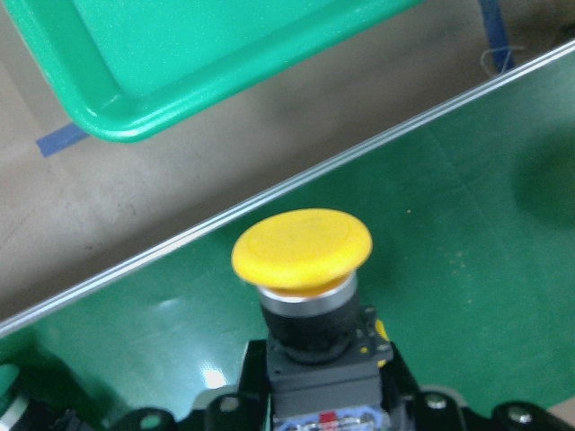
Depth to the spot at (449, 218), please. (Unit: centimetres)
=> 17 centimetres
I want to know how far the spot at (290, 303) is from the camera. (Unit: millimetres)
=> 126 millimetres
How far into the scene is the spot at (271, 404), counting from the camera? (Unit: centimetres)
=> 13 centimetres
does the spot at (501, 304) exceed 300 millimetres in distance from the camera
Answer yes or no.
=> No
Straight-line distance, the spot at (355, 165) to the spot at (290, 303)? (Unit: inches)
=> 3 inches
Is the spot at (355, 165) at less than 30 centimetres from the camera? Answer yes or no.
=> Yes
